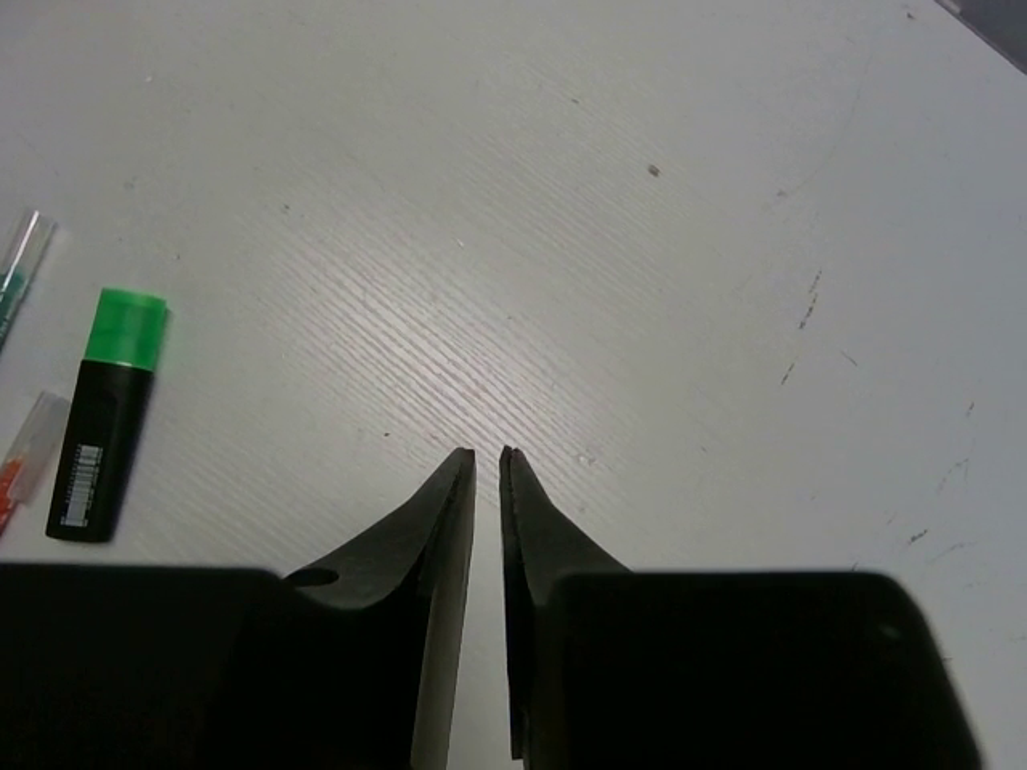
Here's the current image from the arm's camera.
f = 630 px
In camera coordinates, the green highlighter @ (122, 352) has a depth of 260 millimeters.
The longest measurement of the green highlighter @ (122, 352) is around 104 millimeters.
